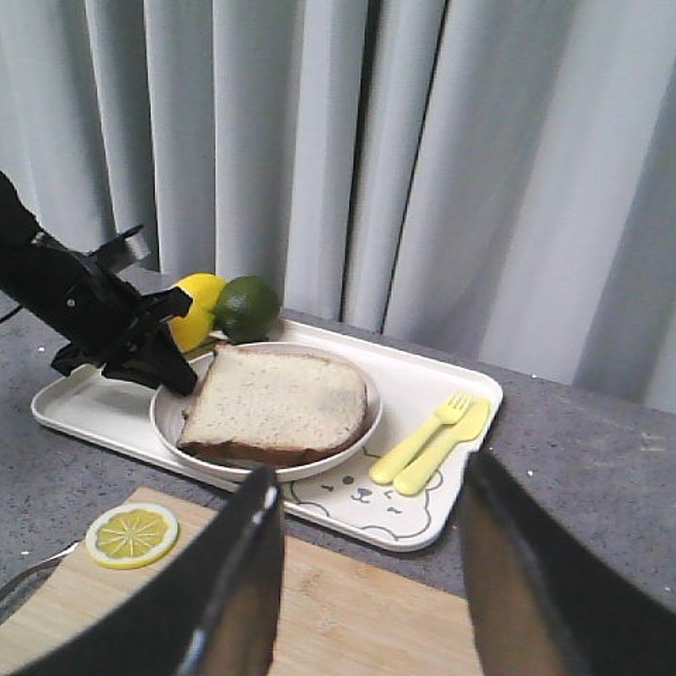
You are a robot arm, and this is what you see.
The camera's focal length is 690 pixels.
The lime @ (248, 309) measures 6.8cm across.
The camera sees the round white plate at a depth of 59.0cm.
